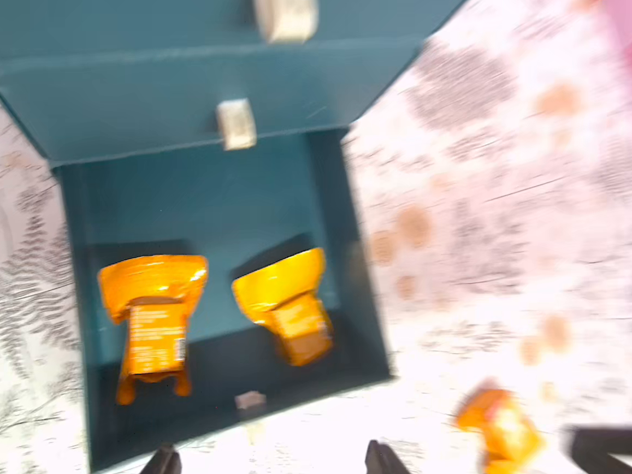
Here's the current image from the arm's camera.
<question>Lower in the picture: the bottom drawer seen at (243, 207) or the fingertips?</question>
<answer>the fingertips</answer>
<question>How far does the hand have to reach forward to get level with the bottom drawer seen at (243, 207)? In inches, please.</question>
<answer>8.1 inches</answer>
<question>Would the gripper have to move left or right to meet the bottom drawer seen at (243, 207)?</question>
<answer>left</answer>
